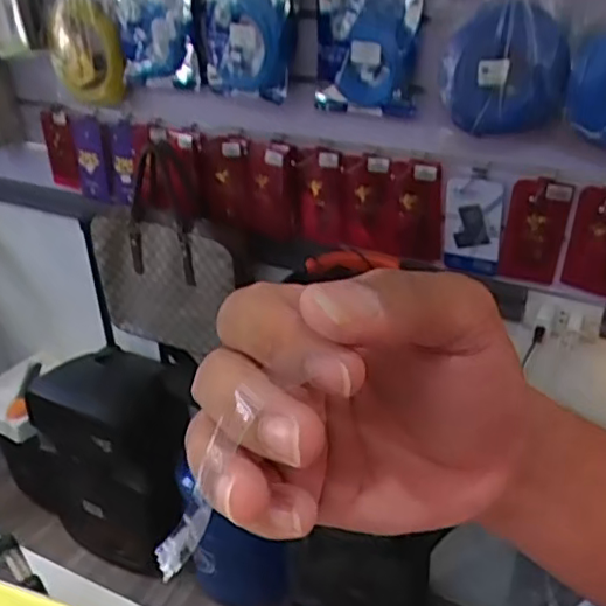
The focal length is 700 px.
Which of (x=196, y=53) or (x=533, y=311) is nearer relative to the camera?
(x=196, y=53)

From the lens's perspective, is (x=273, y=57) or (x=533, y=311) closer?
(x=273, y=57)

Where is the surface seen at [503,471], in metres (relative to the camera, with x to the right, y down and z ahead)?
(0.073, 0.061, 0.253)

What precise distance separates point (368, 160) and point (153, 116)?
376 mm

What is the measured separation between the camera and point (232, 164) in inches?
44.68

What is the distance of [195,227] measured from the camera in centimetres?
119.4

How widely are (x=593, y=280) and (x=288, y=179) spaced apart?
49.4cm

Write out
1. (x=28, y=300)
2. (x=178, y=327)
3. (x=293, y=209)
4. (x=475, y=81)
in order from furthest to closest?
1. (x=28, y=300)
2. (x=178, y=327)
3. (x=293, y=209)
4. (x=475, y=81)

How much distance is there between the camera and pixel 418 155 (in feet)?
3.451

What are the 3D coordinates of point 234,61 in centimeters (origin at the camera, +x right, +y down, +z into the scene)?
(-9.8, -34.3, 99.1)

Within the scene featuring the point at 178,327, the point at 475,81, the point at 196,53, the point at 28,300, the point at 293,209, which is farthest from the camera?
the point at 28,300

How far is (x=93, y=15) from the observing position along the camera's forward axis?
108.3 centimetres

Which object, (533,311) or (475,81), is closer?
(475,81)

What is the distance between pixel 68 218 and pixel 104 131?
0.839 feet

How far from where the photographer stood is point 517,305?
1.156 metres

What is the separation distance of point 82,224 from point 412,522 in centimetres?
127.7

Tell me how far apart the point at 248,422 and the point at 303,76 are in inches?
34.61

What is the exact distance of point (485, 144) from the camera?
1.018m

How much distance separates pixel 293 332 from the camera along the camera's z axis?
0.189m

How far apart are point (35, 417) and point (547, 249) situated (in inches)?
42.98

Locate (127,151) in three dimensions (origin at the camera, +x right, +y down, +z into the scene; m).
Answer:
(-0.308, -0.267, 1.230)

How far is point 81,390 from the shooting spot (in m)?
1.451

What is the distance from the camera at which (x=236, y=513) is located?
0.561 ft
